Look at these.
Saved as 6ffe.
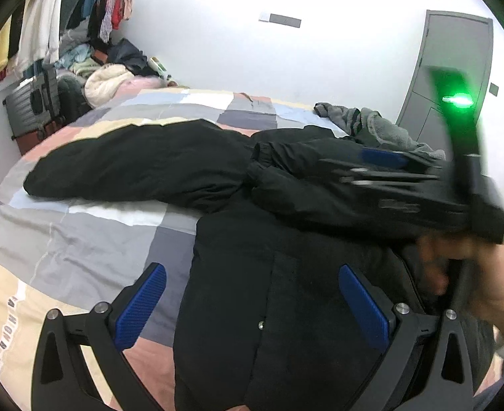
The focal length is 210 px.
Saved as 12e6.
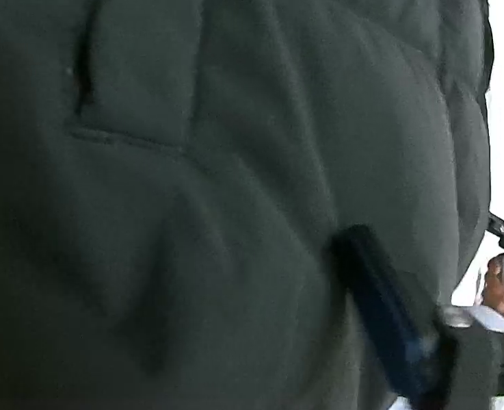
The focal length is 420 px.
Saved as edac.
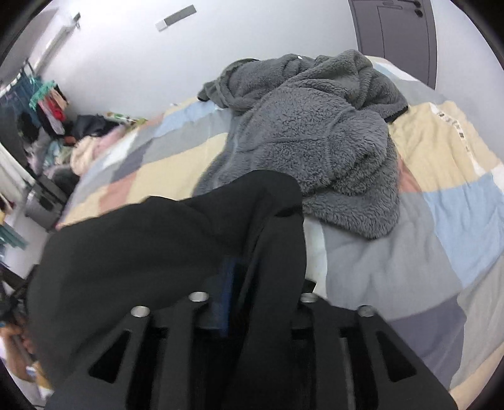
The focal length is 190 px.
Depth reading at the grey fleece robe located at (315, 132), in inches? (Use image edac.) 8.4 inches.
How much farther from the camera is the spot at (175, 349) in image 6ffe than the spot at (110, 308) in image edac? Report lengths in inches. 1.9 inches.
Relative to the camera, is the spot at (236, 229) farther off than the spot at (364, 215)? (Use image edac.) No.
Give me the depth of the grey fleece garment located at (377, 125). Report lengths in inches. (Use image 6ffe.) 22.7 inches.
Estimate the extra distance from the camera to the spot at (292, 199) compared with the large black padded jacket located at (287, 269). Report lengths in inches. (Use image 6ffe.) 1.4 inches.
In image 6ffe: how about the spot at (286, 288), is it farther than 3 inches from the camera Yes.
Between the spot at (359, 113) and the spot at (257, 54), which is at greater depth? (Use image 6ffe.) The spot at (257, 54).
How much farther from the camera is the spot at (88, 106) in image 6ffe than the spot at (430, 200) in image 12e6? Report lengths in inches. 36.0 inches.
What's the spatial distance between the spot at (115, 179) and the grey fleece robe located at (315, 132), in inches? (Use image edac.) 25.7 inches.
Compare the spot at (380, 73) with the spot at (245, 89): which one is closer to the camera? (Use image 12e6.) The spot at (245, 89).
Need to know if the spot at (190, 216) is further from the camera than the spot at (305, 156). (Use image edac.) No.
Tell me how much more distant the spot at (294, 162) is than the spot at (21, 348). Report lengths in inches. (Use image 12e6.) 1.5 inches.
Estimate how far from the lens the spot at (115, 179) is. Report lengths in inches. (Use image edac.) 21.9 inches.
